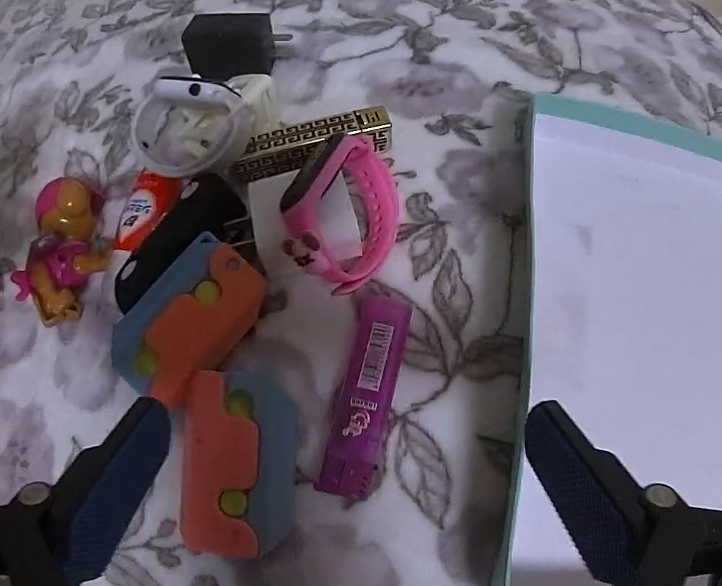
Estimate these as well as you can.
[request] Is it more than 6 inches from the camera to the spot at (286, 62)? Return a boolean.
[reply] true
[request] The spot at (525, 6) is further than the spot at (637, 222) by how much? Measure in inches.
[reply] 3.2
[request] What distance is there between the spot at (525, 6) and the spot at (286, 62)? Measure in inches.
[reply] 7.6
[request] For my depth test, please say which of the spot at (492, 398) and the spot at (262, 170) is the farther object.
[reply] spot at (262, 170)
[request] What's the range from the camera to the spot at (539, 350)? Measure in inches.
[reply] 6.7
[request] How far does the spot at (306, 397) sit from the spot at (262, 170)? Measure in inches.
[reply] 4.4
